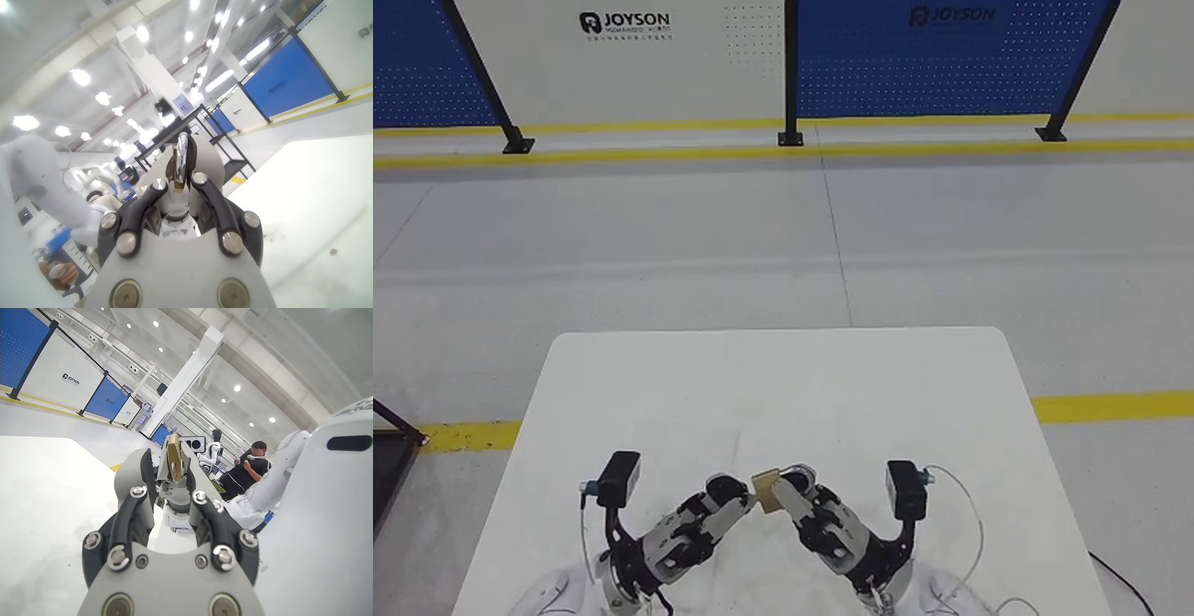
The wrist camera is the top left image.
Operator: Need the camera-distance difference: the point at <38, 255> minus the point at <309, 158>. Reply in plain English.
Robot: The depth of the point at <38, 255> exceeds that of the point at <309, 158> by 168cm.
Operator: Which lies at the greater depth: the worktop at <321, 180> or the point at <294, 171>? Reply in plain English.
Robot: Between the worktop at <321, 180> and the point at <294, 171>, the more distant from the lens is the point at <294, 171>.
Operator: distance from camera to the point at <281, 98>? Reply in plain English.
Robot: The image puts the point at <281, 98> at a depth of 251cm.
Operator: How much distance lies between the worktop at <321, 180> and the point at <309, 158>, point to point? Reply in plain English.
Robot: A straight line from the worktop at <321, 180> to the point at <309, 158> would be 12cm long.
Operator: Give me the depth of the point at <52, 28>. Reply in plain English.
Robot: The distance from the camera to the point at <52, 28> comes out to 230cm.
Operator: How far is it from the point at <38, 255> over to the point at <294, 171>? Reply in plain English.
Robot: The estimated distance from the point at <294, 171> to the point at <38, 255> is 379cm.
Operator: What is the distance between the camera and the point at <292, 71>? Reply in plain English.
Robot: Along the camera's viewing axis, the point at <292, 71> is 203cm out.
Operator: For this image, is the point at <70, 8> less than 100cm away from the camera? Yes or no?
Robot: No
